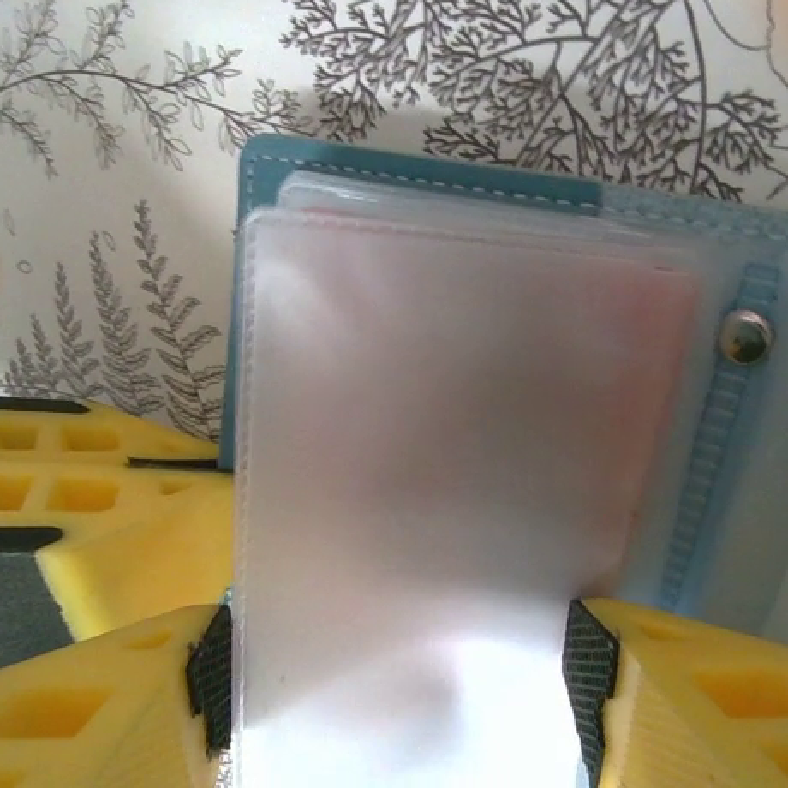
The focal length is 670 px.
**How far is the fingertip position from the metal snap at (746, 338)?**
0.06 metres, roughly.

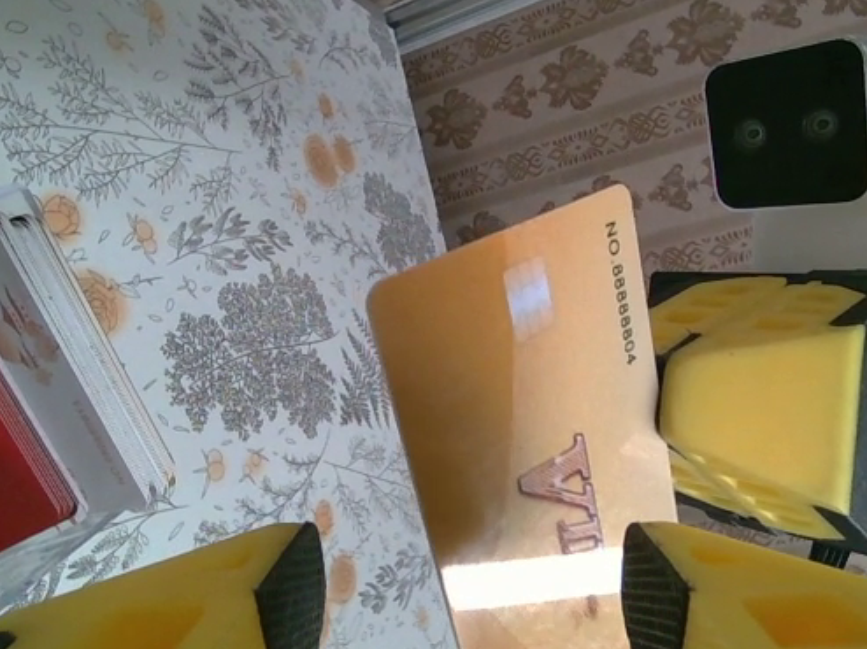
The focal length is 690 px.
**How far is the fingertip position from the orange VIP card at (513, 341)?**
0.03 metres, roughly.

